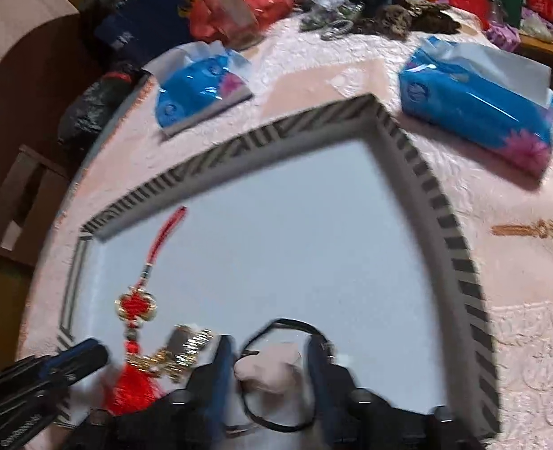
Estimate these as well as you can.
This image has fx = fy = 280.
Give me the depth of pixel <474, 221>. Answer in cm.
Pixel <474, 221> has a depth from the camera of 14cm.
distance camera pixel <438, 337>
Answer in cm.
From the viewpoint of this photo, pixel <438, 337> is 12cm away.
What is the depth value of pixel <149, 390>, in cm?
Pixel <149, 390> lies at roughly 16cm from the camera.
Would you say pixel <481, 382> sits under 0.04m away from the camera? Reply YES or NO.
NO.
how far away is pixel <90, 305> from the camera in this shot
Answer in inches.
The camera sees pixel <90, 305> at a depth of 9in.
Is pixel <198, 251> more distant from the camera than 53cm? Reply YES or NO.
NO.
